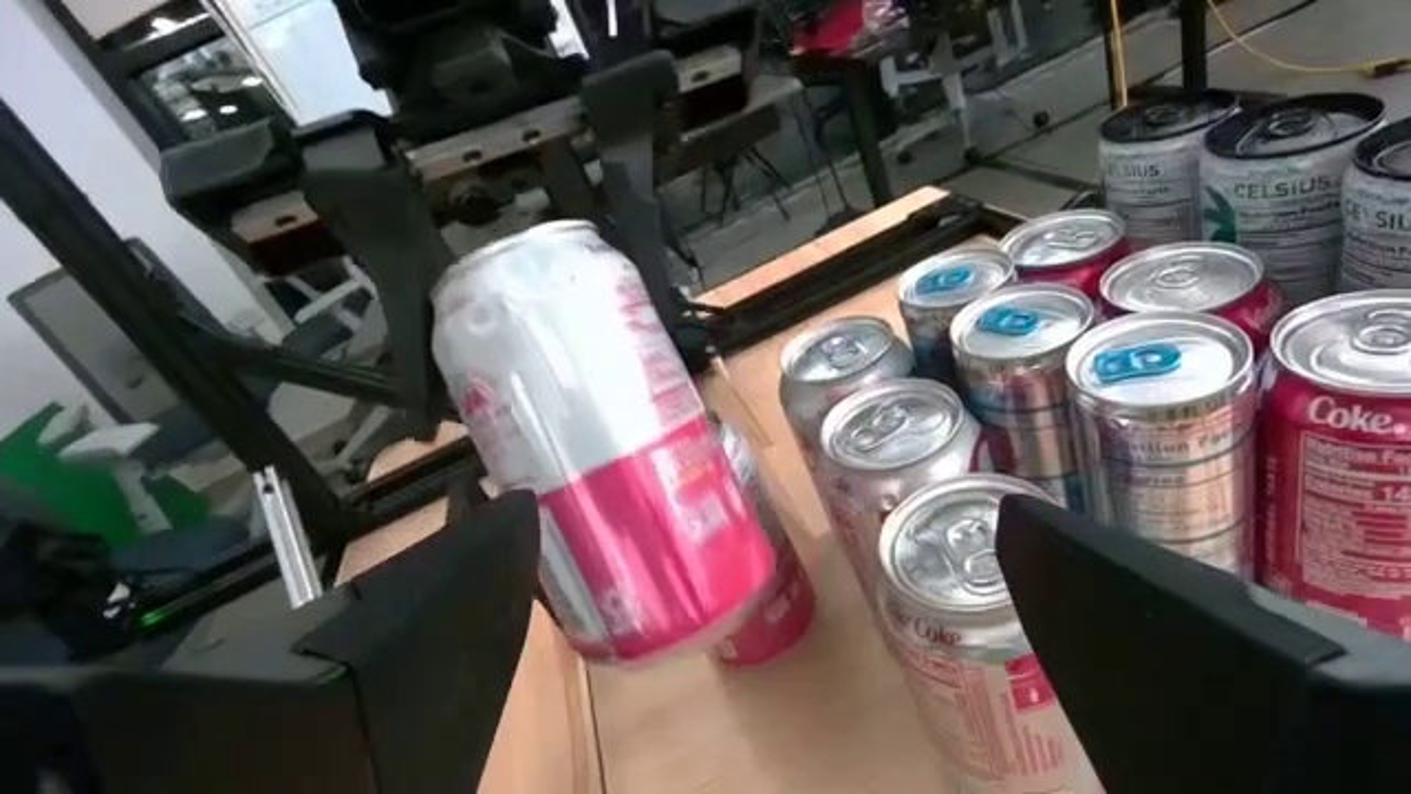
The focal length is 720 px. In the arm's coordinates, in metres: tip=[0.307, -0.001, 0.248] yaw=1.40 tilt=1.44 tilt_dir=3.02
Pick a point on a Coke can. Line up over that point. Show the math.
Coke can: pixel (1345, 420)
Spot straight below the gripper: below the image
Offset right in the image ≈ 0.147 m
Offset up in the image ≈ 0.091 m
Image right, in the arm's axes = (cos(yaw), sin(yaw)) = (cos(1.40), sin(1.40)) = (0.170, 0.985)
Image up, in the arm's axes = (-sin(yaw), cos(yaw)) = (-0.985, 0.170)
Move = offset right × image right + offset up × image up = 0.147 × (0.170, 0.985) + 0.091 × (-0.985, 0.170) = (-0.065, 0.160) m
Goal = tip + move = (0.307, -0.001) + (-0.065, 0.160) = (0.242, 0.159) m
Length of the move = √((-0.065)² + 0.160²) = 0.173 m
Lined up already (within 0.02 m)? 0.173 ≥ 0.02, so no
